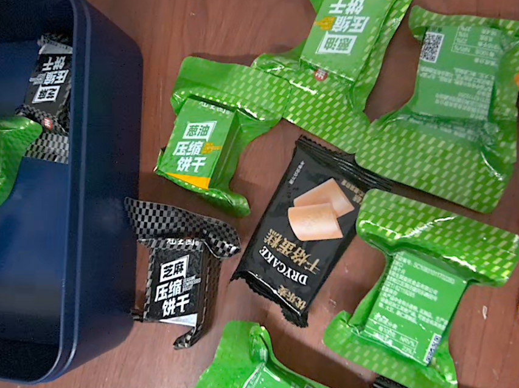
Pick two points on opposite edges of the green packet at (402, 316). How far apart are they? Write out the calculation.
Physical size ≈ 7.6 cm
Edge pixels: (378, 373), (449, 212)
Apparent size = √((449 − 378)² + (373 − 212)²) = 176 px
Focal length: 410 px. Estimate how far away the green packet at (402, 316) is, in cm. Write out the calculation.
Distance = focal length × physical size / apparent size = 410 × 7.6 / 176 = 17.7 cm
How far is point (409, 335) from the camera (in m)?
0.186
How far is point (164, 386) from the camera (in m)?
0.236
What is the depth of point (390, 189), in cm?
20.4
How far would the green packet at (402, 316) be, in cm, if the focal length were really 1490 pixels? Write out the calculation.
Distance = focal length × physical size / apparent size = 1490 × 7.6 / 176 = 64.3 cm
